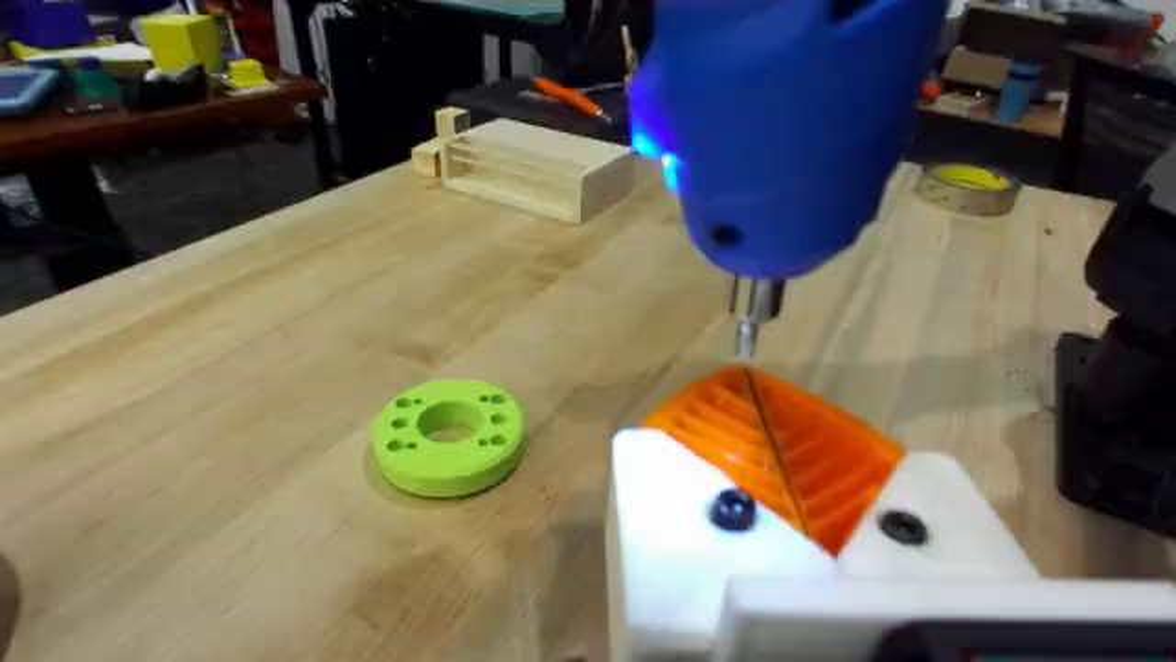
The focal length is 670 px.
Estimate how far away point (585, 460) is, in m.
0.401
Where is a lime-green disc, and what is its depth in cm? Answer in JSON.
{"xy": [447, 429], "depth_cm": 41.2}
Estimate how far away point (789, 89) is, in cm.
9.5
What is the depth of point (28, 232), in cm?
146.5
